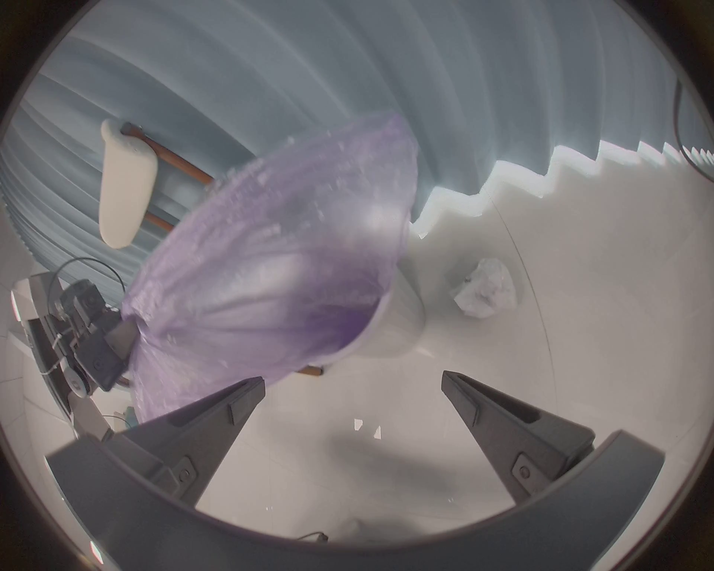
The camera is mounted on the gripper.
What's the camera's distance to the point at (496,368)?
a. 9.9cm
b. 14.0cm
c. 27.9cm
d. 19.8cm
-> c
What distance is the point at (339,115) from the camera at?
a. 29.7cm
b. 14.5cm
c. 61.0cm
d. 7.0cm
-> a
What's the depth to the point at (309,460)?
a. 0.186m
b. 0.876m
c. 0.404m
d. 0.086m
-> c
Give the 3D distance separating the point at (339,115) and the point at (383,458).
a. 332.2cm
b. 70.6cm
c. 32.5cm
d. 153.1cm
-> b
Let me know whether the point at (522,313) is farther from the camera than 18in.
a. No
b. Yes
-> a
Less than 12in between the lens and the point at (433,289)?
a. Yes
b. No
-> b
